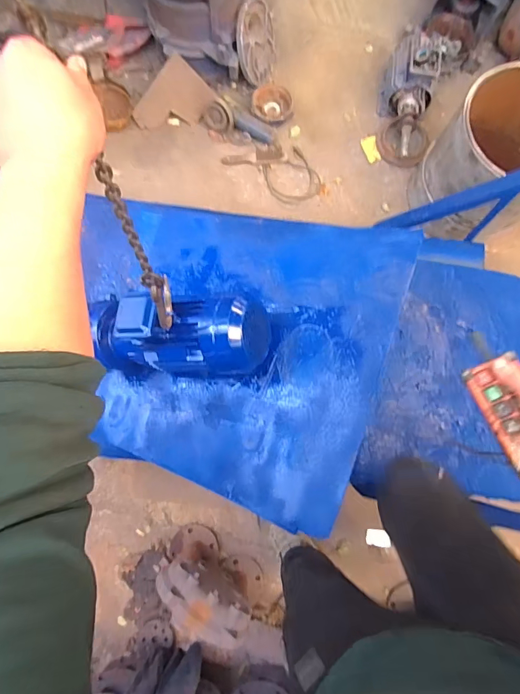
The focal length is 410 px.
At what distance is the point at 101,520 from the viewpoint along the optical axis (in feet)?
4.373

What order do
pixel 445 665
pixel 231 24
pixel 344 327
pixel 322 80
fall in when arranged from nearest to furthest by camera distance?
pixel 445 665 → pixel 344 327 → pixel 231 24 → pixel 322 80

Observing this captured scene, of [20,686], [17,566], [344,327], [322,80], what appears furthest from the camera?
[322,80]

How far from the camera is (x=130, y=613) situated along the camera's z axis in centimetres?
128.2

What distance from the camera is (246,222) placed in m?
1.203

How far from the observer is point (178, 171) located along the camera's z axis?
1.616 m

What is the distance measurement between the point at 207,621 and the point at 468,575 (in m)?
0.669

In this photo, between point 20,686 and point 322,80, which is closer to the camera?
point 20,686

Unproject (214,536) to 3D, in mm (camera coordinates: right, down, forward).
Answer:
(-149, 612, 1335)

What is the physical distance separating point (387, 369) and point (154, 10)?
4.656ft

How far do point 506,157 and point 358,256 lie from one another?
3.054 ft

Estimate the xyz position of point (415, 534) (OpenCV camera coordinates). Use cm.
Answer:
(25.4, 30.8, 67.5)

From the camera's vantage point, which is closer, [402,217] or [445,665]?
[445,665]

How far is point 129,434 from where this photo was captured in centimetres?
113.2

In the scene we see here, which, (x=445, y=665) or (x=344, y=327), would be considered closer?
(x=445, y=665)

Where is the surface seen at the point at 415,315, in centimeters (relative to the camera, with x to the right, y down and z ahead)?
(48.0, -9.6, 128.3)

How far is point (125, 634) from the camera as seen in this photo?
1.267 metres

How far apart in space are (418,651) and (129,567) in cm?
109.1

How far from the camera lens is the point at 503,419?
570 millimetres

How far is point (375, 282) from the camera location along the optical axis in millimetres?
945

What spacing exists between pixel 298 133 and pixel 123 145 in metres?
0.679

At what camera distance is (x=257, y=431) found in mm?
975

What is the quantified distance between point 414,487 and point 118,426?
788 mm
